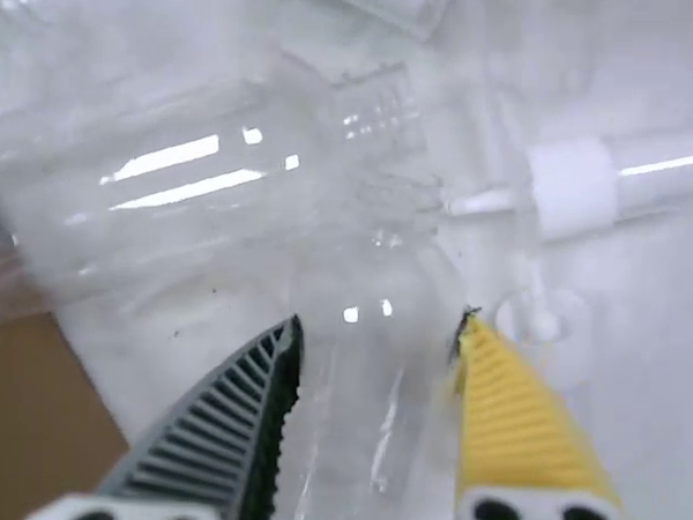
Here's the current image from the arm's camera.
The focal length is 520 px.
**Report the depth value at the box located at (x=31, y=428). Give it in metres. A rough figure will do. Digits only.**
0.14

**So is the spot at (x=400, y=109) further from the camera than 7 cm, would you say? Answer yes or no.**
Yes.

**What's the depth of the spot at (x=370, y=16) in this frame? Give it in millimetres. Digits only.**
122

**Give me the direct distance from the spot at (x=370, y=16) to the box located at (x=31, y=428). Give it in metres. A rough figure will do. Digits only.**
0.13

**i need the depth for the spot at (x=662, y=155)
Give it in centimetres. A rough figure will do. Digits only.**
13

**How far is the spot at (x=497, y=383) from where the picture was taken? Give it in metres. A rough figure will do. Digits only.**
0.10

